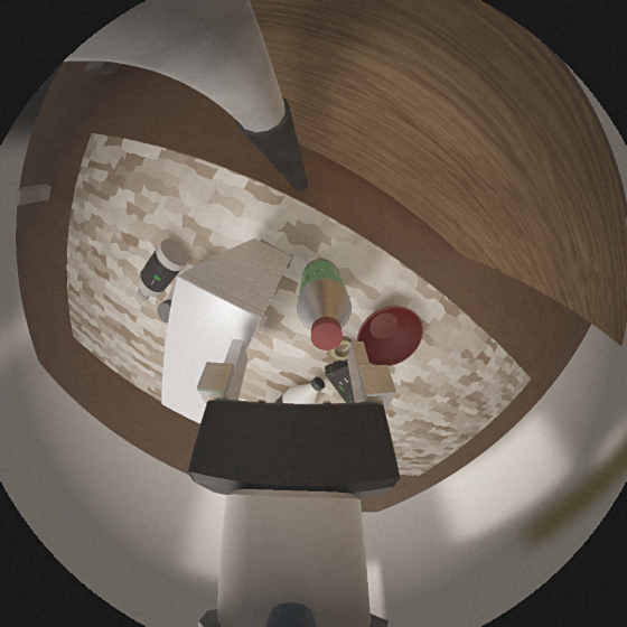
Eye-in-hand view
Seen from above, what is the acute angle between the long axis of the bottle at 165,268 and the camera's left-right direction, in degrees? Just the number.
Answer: 36
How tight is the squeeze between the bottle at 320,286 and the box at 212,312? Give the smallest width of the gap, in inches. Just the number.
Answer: 1.1
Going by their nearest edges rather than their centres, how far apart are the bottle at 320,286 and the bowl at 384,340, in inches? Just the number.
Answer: 2.5
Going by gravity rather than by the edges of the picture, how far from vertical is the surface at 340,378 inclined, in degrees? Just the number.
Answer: 90
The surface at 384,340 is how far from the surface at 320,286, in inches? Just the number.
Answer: 9.8
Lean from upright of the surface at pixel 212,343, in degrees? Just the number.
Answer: 90
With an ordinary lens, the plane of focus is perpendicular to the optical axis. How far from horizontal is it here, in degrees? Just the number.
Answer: 25
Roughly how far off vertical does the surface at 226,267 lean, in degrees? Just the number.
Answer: 0
